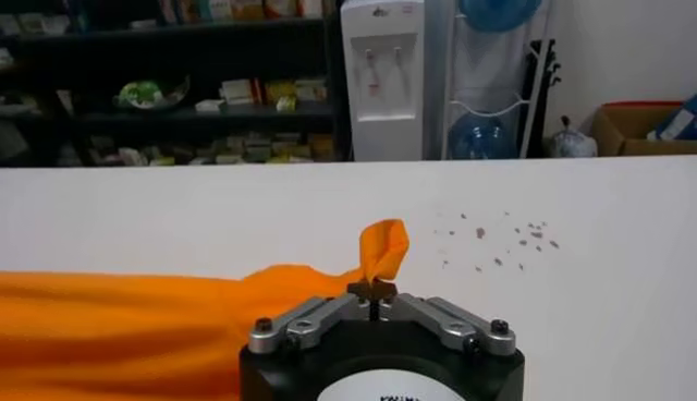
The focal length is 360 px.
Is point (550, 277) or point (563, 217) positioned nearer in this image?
point (550, 277)

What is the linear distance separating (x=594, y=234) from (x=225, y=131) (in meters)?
1.917

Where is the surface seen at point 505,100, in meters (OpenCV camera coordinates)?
(0.719, -0.485, 1.683)

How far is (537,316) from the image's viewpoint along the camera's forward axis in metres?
0.290

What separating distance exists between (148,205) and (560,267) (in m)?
0.492

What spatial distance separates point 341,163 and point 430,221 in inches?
6.90

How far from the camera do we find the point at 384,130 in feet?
4.903

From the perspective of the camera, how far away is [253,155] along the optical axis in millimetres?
1909

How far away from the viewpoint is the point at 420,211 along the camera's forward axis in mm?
415

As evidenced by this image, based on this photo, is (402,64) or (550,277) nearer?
(550,277)

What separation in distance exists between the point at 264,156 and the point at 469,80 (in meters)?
1.083

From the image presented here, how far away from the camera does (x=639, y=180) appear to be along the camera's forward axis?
42.3 centimetres

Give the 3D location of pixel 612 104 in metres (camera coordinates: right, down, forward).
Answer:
(1.194, -0.460, 1.640)

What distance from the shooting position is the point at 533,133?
5.284 ft

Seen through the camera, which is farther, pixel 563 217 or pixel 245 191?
pixel 245 191

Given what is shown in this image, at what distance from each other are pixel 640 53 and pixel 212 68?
1948mm

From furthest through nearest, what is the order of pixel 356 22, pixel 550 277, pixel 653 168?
pixel 356 22 > pixel 653 168 > pixel 550 277

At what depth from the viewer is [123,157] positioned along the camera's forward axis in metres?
1.991

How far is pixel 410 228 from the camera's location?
394 mm

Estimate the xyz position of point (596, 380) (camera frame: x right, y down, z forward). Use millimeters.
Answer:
(167, 121, 245)

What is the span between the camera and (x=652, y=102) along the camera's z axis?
1.608m

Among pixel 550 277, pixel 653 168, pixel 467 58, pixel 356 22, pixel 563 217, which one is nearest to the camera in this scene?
pixel 550 277

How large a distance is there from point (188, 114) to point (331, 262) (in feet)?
5.283
